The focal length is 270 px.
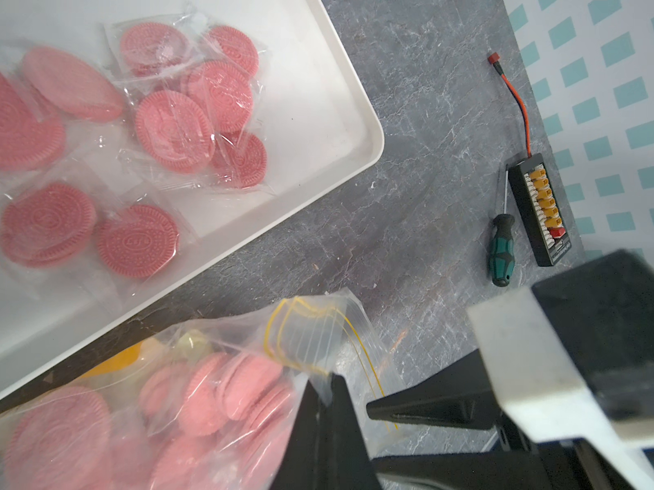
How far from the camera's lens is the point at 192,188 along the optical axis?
19.8 cm

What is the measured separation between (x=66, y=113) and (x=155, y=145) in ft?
0.14

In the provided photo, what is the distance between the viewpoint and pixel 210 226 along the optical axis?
202 millimetres

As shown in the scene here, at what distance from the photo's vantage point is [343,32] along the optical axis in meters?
0.28

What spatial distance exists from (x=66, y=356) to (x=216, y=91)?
0.18 metres

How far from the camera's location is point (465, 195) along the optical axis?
13.49 inches

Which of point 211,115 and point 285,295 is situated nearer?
point 211,115

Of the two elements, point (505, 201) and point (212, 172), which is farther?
point (505, 201)

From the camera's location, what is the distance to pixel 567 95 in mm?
444

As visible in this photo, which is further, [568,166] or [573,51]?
[568,166]

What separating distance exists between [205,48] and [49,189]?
12.9cm

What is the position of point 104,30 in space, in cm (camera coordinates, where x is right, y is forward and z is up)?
(-15.2, 18.2, 13.7)

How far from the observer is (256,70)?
0.725 feet

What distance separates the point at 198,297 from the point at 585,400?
0.20 meters

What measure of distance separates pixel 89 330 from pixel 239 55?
20.9 centimetres

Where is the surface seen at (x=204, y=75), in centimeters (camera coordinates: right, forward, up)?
(-8.2, 18.0, 10.7)

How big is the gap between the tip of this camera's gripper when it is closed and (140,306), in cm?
13.9

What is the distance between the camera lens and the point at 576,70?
0.43m

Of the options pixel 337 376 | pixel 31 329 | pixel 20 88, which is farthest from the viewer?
pixel 31 329

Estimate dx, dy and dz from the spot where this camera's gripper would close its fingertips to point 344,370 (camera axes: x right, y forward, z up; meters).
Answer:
(0.016, 0.143, -0.053)

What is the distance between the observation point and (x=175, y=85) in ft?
0.57

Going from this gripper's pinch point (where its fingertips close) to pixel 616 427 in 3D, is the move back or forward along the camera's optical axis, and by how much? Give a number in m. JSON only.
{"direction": "back", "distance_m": 0.026}

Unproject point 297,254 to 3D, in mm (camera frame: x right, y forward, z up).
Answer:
(-25, 236, -7)

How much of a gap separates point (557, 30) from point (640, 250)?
0.36m

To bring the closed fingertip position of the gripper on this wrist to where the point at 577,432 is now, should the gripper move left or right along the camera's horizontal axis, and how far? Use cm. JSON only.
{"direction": "right", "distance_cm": 7.0}

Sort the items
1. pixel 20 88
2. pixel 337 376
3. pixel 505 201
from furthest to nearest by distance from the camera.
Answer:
pixel 505 201, pixel 20 88, pixel 337 376

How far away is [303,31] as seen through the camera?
250 mm
